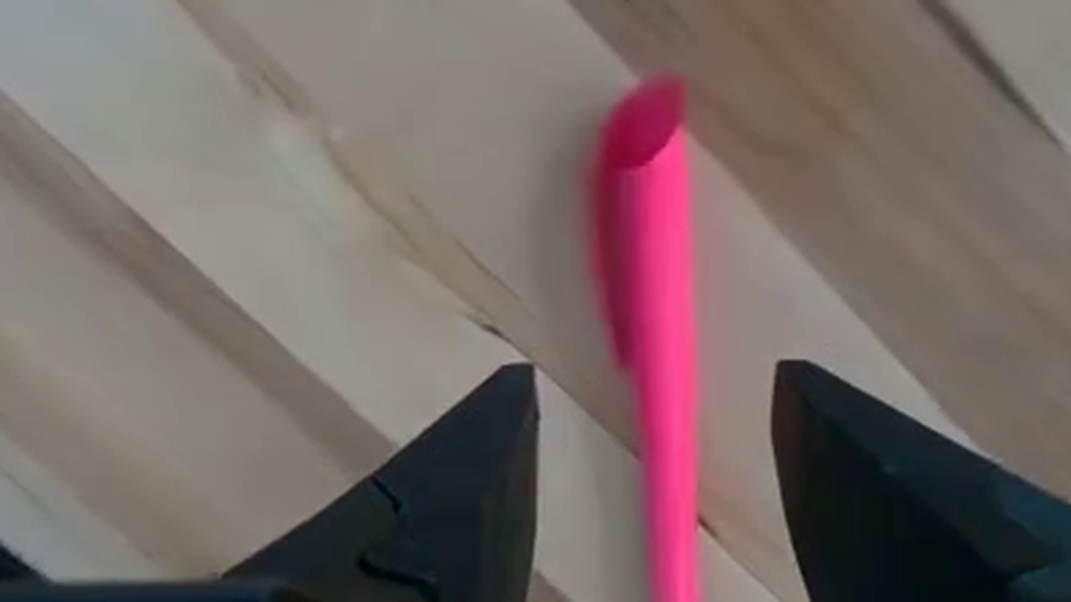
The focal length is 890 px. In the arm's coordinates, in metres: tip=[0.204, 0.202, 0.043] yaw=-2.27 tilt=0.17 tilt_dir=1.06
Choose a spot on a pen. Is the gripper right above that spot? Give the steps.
Pen: pixel (647, 382)
Going straight down, the gripper lands at: (694, 247)
Offset right in the picture ≈ -0.007 m
Offset up in the picture ≈ -0.027 m
Picture right, in the arm's axes = (cos(yaw), sin(yaw)) = (cos(-2.27), sin(-2.27)) = (-0.644, -0.765)
Picture up, in the arm's axes = (-sin(yaw), cos(yaw)) = (0.765, -0.644)
Move = offset right × picture right + offset up × picture up = -0.007 × (-0.644, -0.765) + (-0.027) × (0.765, -0.644) = (-0.016, 0.023) m
Target = tip + move = (0.204, 0.202) + (-0.016, 0.023) = (0.188, 0.225) m
Length of the move = √((-0.016)² + 0.023²) = 0.028 m
Lined up (within 0.02 m)? 0.028 ≥ 0.02, so no
